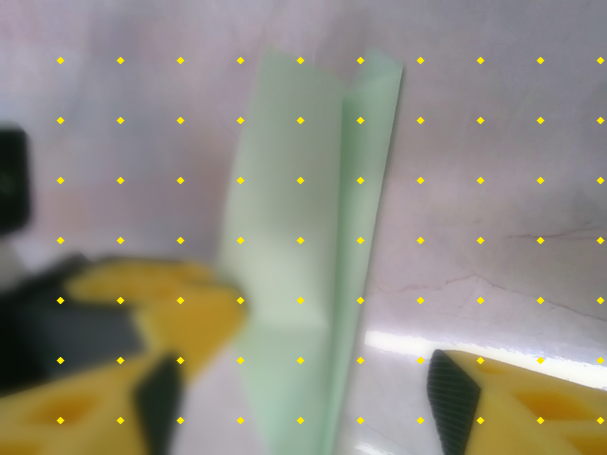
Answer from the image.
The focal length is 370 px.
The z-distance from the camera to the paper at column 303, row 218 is 13.4 cm.
